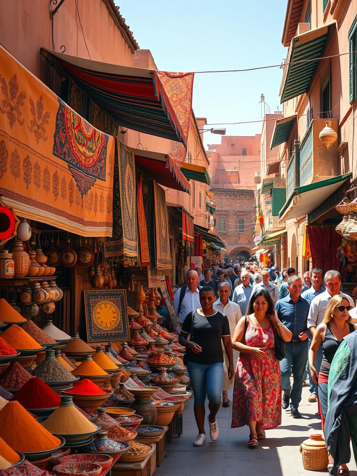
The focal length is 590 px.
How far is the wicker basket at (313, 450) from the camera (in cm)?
515.2
